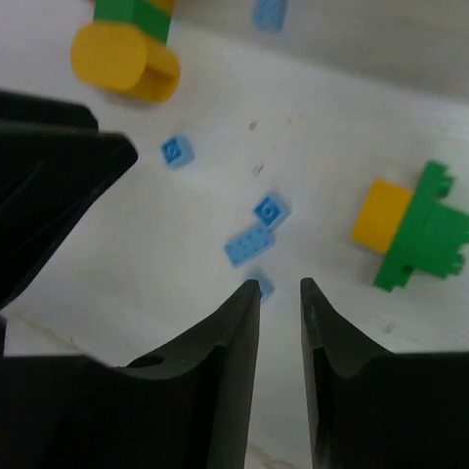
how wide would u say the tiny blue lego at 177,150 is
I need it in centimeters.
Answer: 1.8 cm
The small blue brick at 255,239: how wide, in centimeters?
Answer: 1.7 cm
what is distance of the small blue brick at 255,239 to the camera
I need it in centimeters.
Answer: 23.6 cm
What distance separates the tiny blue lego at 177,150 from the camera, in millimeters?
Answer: 246 mm
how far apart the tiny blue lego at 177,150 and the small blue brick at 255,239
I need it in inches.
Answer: 3.0 in
